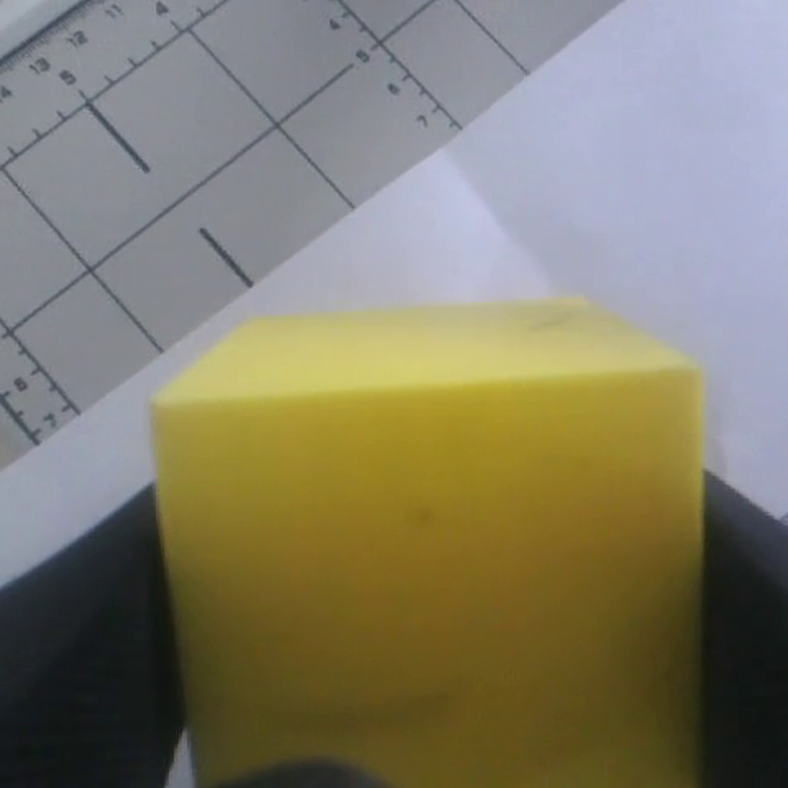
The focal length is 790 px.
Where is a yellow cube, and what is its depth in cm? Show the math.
Location: (430, 516)
Opposite edges: (163, 544), (701, 544)
Apparent size = 701 - 163 = 538 px
True size ~ 6.5 cm
Distance = focal length * true size / apparent size = 790 * 6.5 / 538 = 9.5 cm
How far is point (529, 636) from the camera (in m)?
0.075
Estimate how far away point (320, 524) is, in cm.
9.3
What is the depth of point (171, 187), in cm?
17.5
